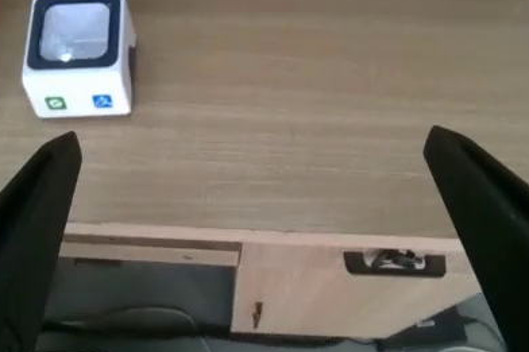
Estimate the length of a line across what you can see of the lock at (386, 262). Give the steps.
True size: about 10.8 cm
Edges: (344, 261), (444, 264)
Size in pixels = sqrt((444 - 344)^2 + (264 - 261)^2) = 100 px
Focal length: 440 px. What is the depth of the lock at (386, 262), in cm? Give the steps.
Depth = focal length * true size / size in pixels = 440 * 10.8 / 100 = 47.5 cm
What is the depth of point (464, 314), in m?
1.082
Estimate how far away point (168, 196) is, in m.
0.399
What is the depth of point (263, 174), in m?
0.414
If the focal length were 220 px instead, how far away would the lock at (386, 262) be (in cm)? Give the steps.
Depth = focal length * true size / size in pixels = 220 * 10.8 / 100 = 23.8 cm
